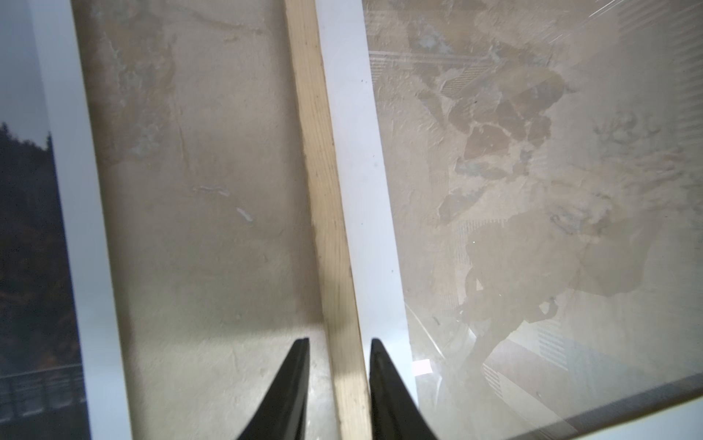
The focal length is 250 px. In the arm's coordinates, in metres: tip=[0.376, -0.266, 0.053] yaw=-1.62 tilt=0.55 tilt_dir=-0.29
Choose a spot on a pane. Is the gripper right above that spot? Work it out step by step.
Pane: pixel (540, 103)
Where the gripper would land: (330, 335)
Error right in the picture ~ 0.134 m
Error up in the picture ~ 0.119 m
Picture right, in the arm's axes = (cos(yaw), sin(yaw)) = (cos(-1.62), sin(-1.62)) = (-0.049, -0.999)
Picture up, in the arm's axes = (-sin(yaw), cos(yaw)) = (0.999, -0.049)
Move = error right * picture right + error up * picture up = 0.134 * (-0.049, -0.999) + 0.119 * (0.999, -0.049) = (0.112, -0.140) m
New position = tip + move = (0.376, -0.266) + (0.112, -0.140) = (0.488, -0.406) m
Distance to move = sqrt(0.112**2 + (-0.140)**2) = 0.179 m
Lined up (within 0.02 m)? 0.179 >= 0.02, so no
